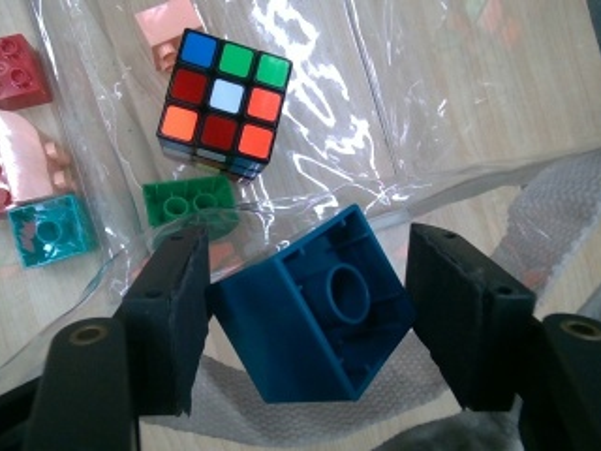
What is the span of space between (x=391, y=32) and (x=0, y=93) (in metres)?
0.243

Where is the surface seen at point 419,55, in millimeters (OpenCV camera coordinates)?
(83, -119, 291)

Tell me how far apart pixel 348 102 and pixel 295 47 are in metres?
0.049

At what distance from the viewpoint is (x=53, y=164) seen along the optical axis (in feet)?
0.661

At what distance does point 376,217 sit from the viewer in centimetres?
27.3

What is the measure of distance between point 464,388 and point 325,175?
204mm

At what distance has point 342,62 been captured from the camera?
27.5 cm

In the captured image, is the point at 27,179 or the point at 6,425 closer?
the point at 6,425

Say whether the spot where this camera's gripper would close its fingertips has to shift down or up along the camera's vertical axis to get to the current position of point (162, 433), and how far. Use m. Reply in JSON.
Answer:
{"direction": "down", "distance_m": 0.116}

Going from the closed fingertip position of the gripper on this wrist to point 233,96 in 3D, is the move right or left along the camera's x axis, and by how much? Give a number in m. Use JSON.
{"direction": "left", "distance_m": 0.034}

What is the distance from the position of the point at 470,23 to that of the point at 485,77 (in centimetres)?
4.1

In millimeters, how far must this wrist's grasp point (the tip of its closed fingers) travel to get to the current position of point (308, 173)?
158

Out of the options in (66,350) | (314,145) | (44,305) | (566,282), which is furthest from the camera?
(566,282)

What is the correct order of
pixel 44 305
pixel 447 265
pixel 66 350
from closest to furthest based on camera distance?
pixel 66 350 → pixel 447 265 → pixel 44 305

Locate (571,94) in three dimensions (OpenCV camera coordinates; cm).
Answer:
(20.8, -10.0, 32.5)

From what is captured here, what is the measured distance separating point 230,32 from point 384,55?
105 mm

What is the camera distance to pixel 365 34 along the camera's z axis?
0.280m

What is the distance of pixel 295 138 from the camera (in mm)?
264

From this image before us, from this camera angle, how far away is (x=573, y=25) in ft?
1.075

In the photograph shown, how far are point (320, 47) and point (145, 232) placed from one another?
0.164 meters

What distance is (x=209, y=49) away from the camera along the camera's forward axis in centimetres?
19.5

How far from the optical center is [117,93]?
23.6 centimetres

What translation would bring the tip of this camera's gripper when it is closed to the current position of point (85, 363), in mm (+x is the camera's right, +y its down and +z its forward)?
(-32, 12, -58)

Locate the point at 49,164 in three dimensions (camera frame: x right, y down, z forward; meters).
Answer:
(-0.127, -0.031, 0.199)

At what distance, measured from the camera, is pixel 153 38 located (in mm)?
212

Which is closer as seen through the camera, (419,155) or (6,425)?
(6,425)
